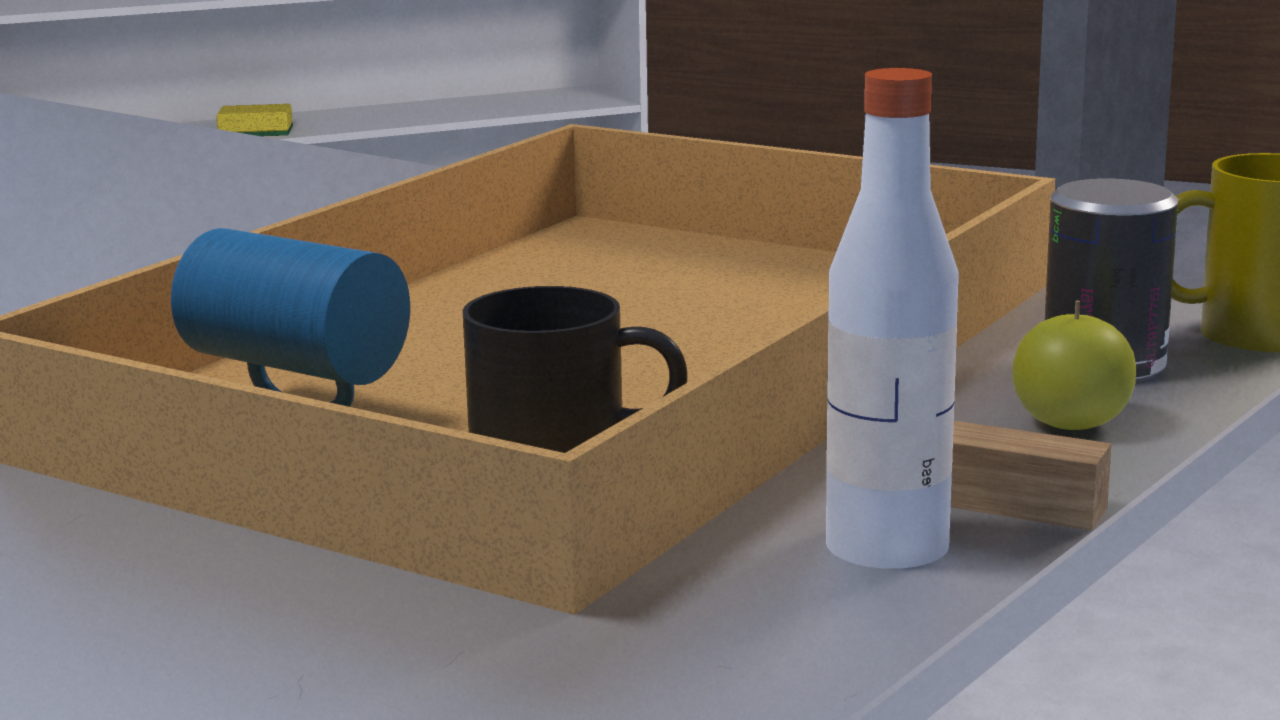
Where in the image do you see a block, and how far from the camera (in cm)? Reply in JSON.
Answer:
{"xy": [1030, 475], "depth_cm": 97.7}

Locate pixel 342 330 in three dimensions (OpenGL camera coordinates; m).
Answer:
(-0.160, 0.016, -1.054)

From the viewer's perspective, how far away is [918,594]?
906 mm

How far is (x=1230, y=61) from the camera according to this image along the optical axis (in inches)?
175.03

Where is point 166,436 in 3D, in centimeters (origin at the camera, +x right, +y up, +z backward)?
(-24.2, -3.9, -100.6)

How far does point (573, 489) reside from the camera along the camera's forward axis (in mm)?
875

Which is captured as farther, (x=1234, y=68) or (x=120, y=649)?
(x=1234, y=68)

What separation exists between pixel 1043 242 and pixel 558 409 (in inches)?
18.16

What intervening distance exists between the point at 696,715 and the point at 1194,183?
3.996 meters

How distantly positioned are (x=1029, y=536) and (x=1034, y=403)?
138 millimetres

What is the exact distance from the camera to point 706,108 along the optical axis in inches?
197.07

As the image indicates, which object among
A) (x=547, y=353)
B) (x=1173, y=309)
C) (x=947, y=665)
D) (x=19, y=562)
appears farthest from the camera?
(x=1173, y=309)

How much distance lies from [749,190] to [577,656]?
0.678 metres

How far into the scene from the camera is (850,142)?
4875 mm

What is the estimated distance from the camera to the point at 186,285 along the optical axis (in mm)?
1091

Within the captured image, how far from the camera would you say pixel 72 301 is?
1.127m

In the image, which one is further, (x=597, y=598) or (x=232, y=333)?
(x=232, y=333)

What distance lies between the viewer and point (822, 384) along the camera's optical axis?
108.0cm
